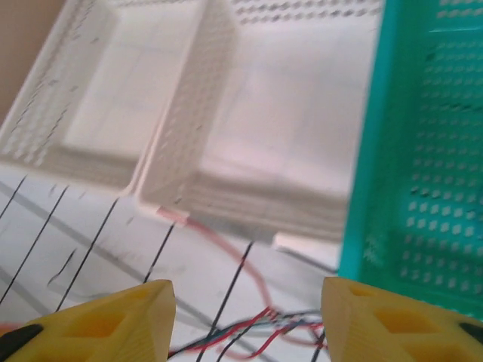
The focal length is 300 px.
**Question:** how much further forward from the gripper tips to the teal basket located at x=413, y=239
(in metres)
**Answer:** 0.150 m along the approach axis.

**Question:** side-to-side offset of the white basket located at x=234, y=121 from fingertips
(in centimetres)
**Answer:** Probably 1.2 cm left.

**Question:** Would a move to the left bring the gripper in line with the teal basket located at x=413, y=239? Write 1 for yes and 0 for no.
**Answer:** 0

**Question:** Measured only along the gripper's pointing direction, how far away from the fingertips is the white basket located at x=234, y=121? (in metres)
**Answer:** Something like 0.301 m.

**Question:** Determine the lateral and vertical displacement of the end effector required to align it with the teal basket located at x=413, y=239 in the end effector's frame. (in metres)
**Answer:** Move the gripper 0.153 m right and 0.092 m down.

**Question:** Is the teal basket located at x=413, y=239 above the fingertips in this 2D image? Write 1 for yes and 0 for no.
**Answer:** 1.

